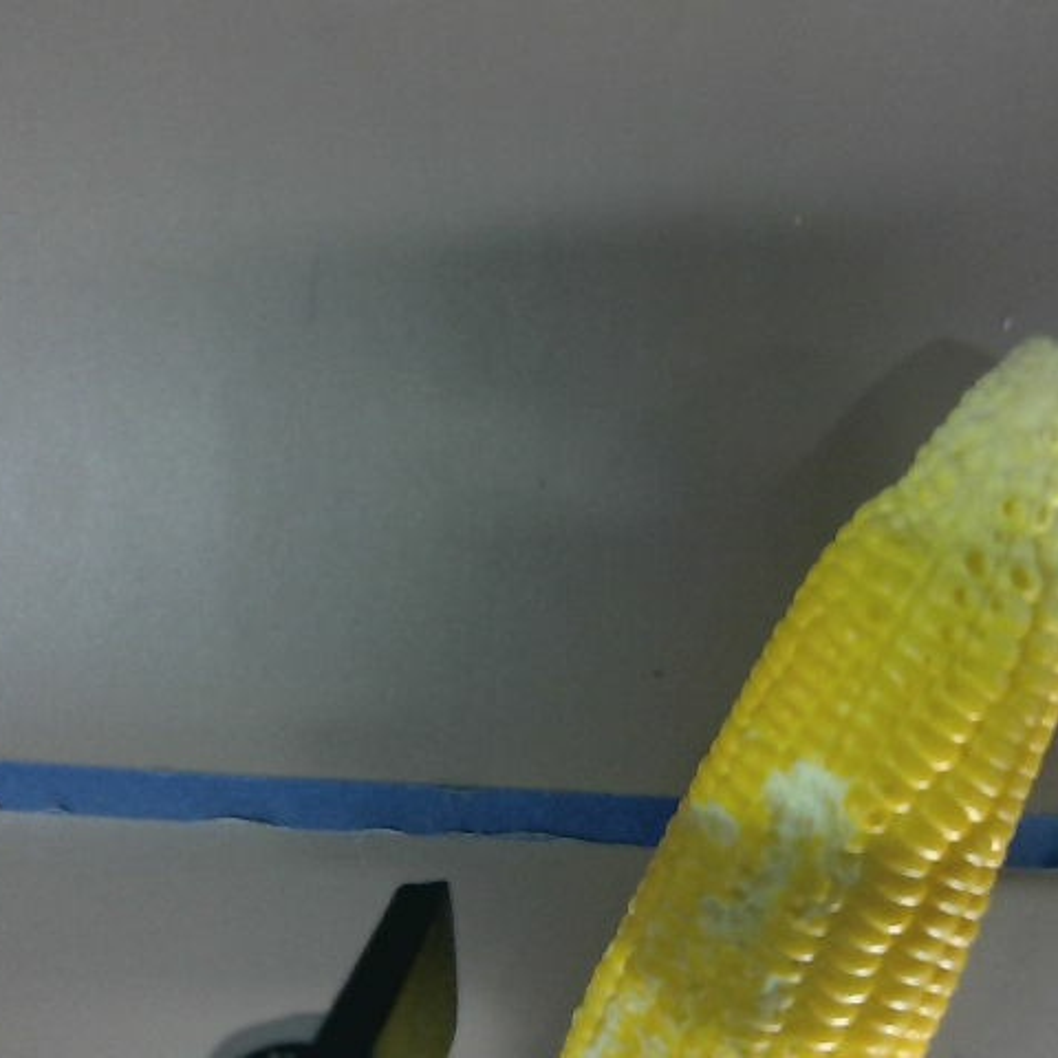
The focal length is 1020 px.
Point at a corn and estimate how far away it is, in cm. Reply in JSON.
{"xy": [801, 920], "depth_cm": 14.1}
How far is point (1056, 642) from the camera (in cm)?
14.1
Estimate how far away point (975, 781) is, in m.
0.139
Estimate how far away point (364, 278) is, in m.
0.185
